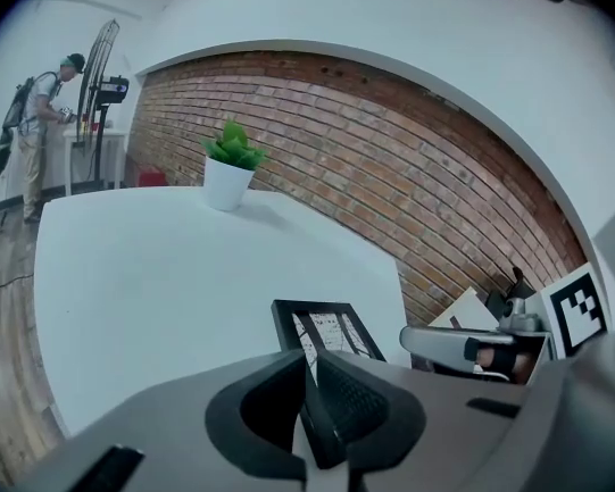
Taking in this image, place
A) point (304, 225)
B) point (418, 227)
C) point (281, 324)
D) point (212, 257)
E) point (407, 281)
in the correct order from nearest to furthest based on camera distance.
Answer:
point (281, 324)
point (212, 257)
point (304, 225)
point (418, 227)
point (407, 281)

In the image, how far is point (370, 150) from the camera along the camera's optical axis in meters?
0.639

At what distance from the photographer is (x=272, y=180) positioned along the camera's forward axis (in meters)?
0.820

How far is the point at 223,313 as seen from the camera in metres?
0.154

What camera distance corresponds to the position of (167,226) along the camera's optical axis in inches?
8.93

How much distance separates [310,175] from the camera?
74.8 centimetres

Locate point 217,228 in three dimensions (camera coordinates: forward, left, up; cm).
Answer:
(28.6, 15.9, 3.3)

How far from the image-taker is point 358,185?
0.687 m

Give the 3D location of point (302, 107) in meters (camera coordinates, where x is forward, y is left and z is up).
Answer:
(0.689, 0.021, 0.643)

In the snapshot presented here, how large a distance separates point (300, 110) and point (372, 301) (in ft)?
2.780

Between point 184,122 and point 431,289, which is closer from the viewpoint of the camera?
point 431,289

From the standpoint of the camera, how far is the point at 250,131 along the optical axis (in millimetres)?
804

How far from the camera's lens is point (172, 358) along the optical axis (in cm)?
9.4

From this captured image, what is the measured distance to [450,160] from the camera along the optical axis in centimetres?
52.8

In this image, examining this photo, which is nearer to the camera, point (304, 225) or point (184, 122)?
point (304, 225)

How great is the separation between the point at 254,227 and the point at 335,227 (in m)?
0.377

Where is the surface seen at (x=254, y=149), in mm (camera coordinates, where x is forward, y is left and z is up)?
(321, 107, 197)

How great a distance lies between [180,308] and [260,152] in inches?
11.88

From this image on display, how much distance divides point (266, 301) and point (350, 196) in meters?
0.629

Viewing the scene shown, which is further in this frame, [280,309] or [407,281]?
[407,281]

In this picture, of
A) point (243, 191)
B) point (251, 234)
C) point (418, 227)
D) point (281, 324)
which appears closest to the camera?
point (281, 324)

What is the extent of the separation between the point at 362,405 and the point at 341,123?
2.791 feet

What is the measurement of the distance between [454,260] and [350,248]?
1.637 feet
